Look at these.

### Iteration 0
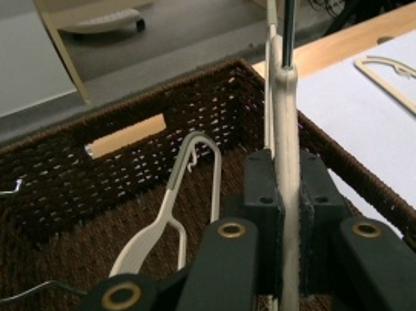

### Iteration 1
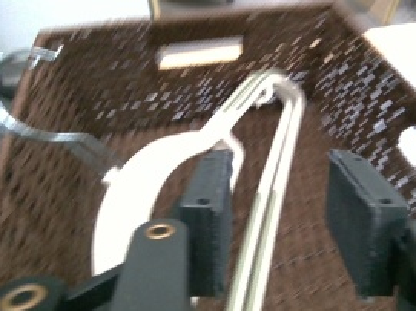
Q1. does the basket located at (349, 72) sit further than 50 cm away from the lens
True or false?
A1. false

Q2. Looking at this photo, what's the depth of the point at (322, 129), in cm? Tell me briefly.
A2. I'd estimate 34.4 cm.

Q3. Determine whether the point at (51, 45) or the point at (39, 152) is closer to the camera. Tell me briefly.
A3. Should be the point at (39, 152).

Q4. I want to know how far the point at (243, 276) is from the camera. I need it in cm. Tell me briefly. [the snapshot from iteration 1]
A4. The depth is 25.0 cm.

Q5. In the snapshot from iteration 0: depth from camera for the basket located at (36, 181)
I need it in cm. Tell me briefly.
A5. 30.9 cm or so.

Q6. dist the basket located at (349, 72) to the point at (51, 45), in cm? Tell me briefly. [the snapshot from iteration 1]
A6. Straight line: 24.8 cm.

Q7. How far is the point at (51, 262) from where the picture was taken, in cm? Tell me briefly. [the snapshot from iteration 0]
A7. 33.0 cm.

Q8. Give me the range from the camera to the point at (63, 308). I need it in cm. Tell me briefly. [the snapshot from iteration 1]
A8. Roughly 6.0 cm.

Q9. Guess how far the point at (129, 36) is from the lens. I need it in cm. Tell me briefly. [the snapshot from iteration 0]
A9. Approximately 182.7 cm.

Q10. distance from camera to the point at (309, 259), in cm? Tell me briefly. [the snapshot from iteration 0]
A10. Around 7.8 cm.

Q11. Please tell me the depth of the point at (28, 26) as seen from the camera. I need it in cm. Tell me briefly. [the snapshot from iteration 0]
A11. Close to 121.4 cm.

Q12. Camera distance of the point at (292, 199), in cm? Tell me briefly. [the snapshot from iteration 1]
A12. 29.3 cm, roughly.

